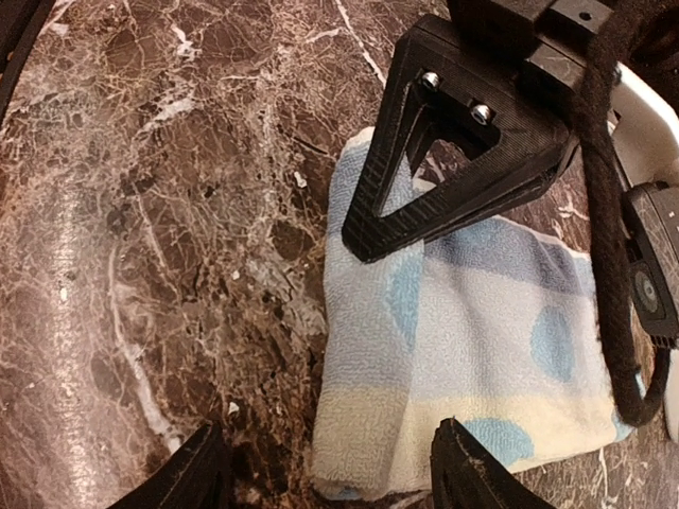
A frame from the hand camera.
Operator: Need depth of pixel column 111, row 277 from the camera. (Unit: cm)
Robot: 11.1
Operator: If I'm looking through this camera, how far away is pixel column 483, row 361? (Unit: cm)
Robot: 13.5
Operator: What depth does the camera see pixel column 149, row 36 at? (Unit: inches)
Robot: 5.8
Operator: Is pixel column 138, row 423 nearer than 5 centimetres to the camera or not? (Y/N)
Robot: N.
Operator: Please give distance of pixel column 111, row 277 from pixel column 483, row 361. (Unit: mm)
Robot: 144
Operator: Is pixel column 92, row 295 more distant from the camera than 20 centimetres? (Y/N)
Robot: N.
